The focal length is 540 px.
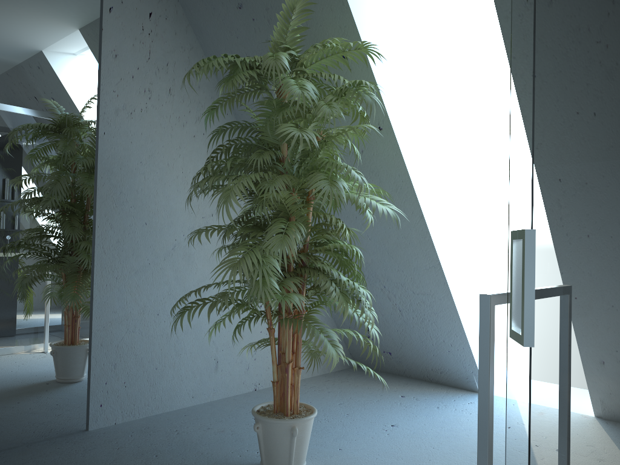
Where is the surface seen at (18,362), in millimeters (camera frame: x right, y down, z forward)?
(-1370, 613, 2523)

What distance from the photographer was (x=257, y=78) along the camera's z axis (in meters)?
2.13

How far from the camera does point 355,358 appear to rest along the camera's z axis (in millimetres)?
4344

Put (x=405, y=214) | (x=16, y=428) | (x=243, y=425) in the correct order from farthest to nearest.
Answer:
(x=405, y=214)
(x=243, y=425)
(x=16, y=428)

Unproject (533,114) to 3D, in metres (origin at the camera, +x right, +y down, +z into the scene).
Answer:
(0.30, -0.16, 0.72)

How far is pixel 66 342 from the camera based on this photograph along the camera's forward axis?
2.69 meters

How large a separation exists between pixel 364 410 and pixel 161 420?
46.2 inches

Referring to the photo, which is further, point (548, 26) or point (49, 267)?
point (49, 267)

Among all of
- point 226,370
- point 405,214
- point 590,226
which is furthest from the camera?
point 226,370

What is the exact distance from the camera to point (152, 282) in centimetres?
302

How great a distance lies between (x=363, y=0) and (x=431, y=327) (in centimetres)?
207

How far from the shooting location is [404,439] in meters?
2.74

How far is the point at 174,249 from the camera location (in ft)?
10.3

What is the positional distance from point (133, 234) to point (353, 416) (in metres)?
1.61

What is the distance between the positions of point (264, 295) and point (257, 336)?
1.61 meters

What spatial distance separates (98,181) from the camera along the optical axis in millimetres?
2793

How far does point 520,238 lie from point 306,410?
1.85m

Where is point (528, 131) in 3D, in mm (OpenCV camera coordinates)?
(295, -136, 726)

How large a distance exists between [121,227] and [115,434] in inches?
41.7

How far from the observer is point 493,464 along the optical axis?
8.01ft

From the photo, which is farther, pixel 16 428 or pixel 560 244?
pixel 16 428

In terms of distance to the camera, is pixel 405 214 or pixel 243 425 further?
pixel 405 214

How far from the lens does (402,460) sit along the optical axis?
2.46 m
